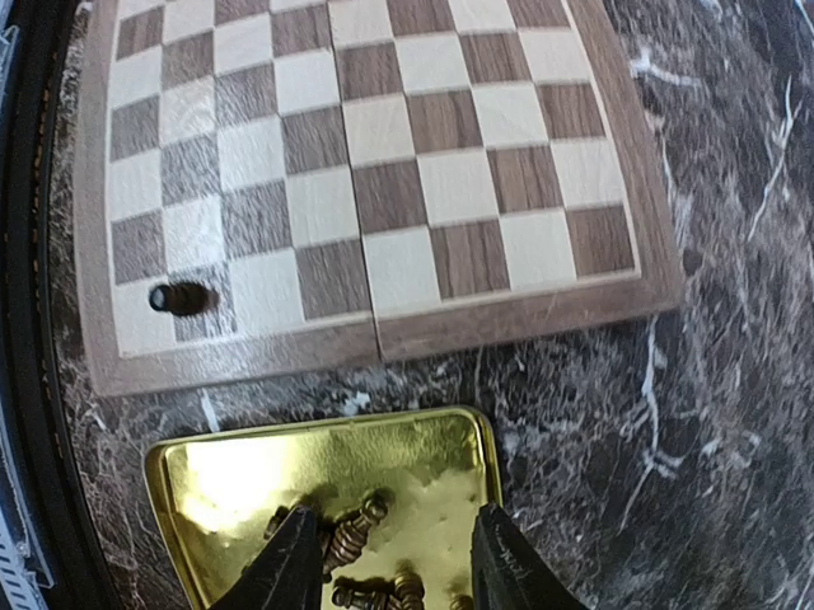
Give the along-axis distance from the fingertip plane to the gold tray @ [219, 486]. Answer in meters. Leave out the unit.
0.075

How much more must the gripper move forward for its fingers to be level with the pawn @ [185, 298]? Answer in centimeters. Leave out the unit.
8.7

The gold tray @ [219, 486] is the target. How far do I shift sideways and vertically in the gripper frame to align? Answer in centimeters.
left 9.0 and down 8.0

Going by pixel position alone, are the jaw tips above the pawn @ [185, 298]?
no

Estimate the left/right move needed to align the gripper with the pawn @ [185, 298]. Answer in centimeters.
left 8.6

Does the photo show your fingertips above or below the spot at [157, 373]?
below

